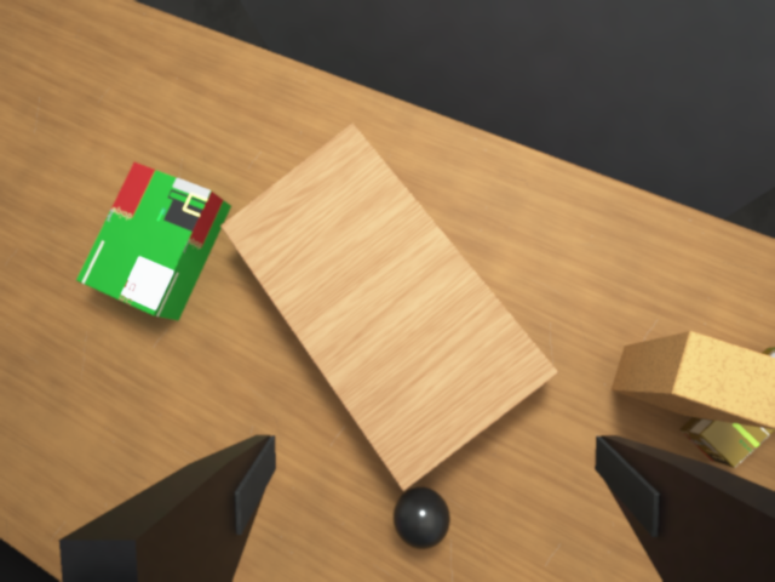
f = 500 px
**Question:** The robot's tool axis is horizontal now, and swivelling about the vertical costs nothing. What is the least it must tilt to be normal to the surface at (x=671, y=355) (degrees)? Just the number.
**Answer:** 0

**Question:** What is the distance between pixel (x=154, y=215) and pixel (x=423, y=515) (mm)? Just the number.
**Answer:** 328

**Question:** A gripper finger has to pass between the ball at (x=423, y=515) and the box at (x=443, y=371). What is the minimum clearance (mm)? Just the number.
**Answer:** 5

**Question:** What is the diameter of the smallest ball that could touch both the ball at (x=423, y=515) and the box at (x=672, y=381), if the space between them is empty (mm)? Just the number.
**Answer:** 152

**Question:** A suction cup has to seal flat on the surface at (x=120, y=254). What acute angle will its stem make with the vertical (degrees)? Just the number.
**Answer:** 0

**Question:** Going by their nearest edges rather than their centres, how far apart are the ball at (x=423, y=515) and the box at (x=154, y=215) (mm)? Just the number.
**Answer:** 248

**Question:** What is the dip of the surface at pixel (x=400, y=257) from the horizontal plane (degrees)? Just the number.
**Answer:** 0

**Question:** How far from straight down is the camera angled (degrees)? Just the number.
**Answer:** 14

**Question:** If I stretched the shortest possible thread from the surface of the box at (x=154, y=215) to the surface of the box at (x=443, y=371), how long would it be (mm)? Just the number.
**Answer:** 29

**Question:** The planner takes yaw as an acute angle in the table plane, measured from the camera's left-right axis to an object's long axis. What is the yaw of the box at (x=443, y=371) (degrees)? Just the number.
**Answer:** 53

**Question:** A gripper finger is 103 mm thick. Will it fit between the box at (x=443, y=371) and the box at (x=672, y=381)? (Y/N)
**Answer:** N

